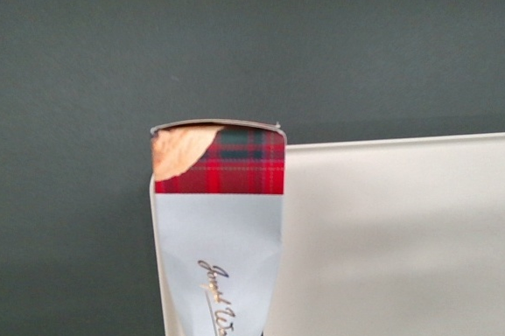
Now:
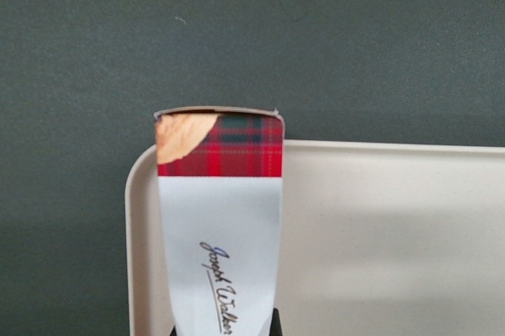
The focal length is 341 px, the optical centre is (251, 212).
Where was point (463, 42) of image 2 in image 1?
[349, 82]
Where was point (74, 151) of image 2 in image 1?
[116, 172]
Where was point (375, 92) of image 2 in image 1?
[299, 117]
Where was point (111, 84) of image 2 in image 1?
[136, 128]
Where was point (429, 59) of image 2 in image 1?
[329, 94]
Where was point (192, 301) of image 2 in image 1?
moved
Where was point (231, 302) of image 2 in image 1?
moved
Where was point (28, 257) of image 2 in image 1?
[91, 242]
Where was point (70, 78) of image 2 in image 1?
[111, 127]
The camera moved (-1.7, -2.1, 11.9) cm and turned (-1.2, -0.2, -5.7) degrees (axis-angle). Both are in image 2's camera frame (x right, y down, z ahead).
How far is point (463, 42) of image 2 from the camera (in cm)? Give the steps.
Match in image 1: (349, 82)
Lens distortion: small
Corrected for the turn = (349, 82) rotated by (1.2, 0.2, 5.7) degrees = (364, 84)
Disparity in x = 364 − 463 = -99 px
Pixels from centre = 364 − 251 = 113 px
Depth = (focal length × move right − pixels from centre × move ahead) / disparity = (341 × (-1.7) − 113 × 11.9) / (-99) = (-579.7 − 1344.7) / (-99) = -1924.4 / (-99) = 19.4 cm
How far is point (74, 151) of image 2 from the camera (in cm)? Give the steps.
Match in image 1: (116, 172)
Lens distortion: small
Corrected for the turn = (116, 172) rotated by (1.2, 0.2, 5.7) degrees = (122, 152)
Disparity in x = 122 − 74 = 48 px
Pixels from centre = 122 − 251 = -129 px
Depth = (focal length × move right − pixels from centre × move ahead) / disparity = (341 × (-1.7) − (-129) × 11.9) / 48 = (-579.7 − (-1535.1)) / 48 = 955.4 / 48 = 19.9 cm
